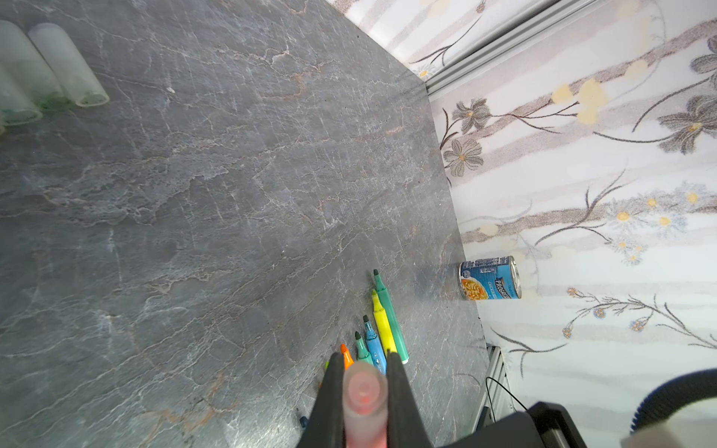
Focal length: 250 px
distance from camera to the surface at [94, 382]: 13.0 cm
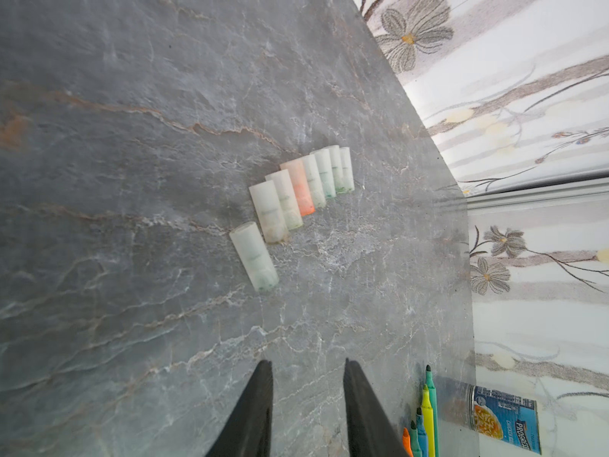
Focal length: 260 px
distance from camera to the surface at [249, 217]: 15.6 cm
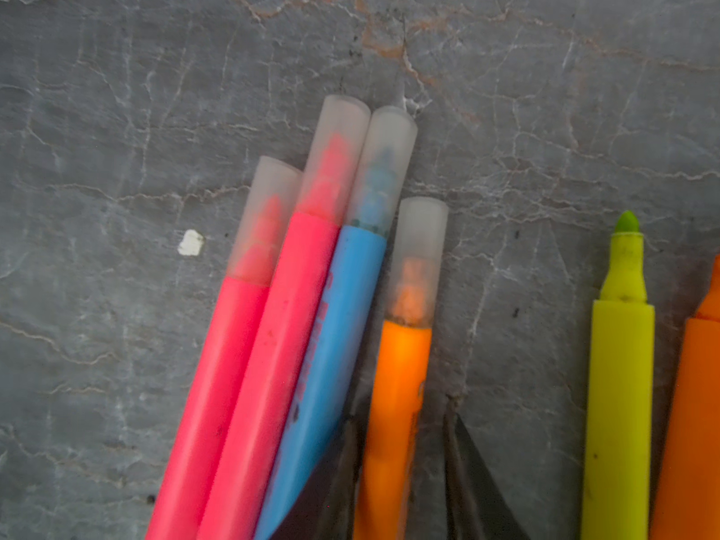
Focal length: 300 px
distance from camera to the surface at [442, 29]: 10.1 cm
